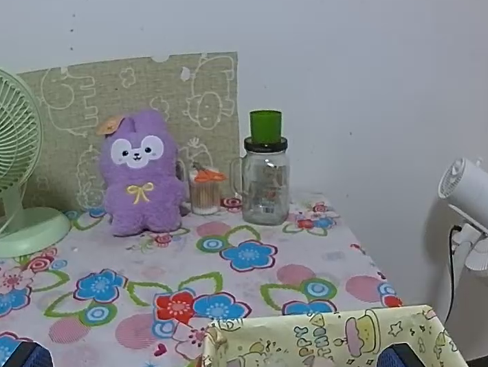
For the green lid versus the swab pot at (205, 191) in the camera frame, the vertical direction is up.
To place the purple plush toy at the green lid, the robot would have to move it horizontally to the right in the image.
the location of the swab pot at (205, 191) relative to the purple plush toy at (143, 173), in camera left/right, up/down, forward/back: 10.3 cm to the right, 2.4 cm down and 5.8 cm forward
